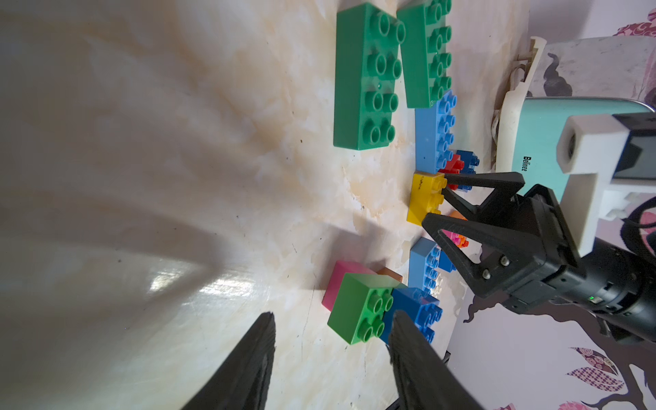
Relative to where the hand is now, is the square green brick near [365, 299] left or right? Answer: right
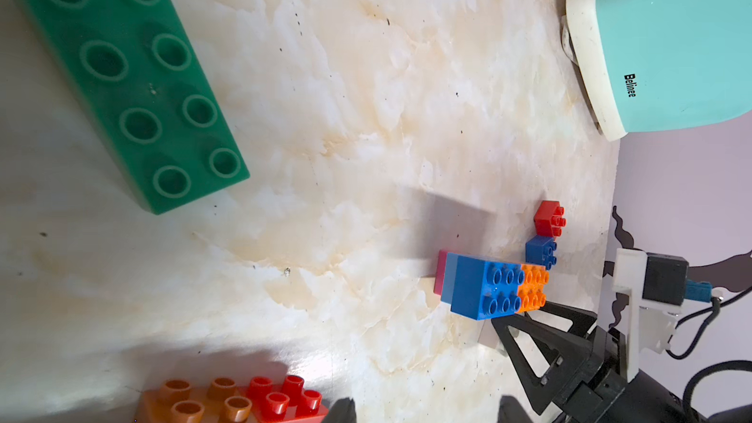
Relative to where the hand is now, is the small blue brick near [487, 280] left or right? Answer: right
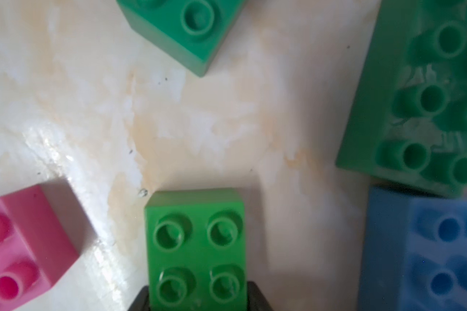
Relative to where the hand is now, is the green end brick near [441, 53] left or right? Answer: right
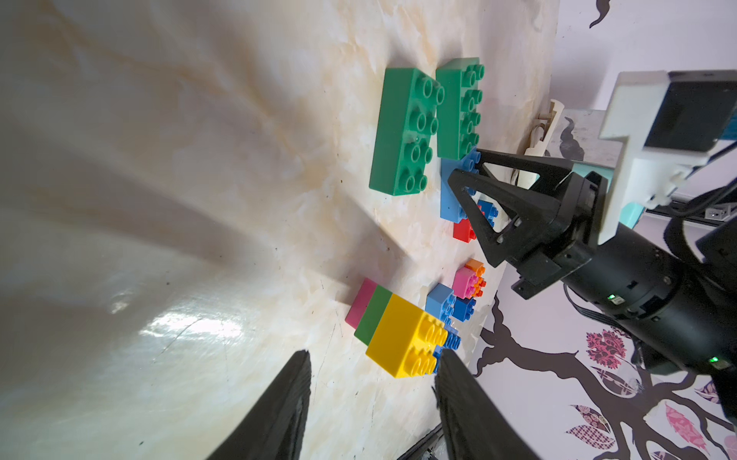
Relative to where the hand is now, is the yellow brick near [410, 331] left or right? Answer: right
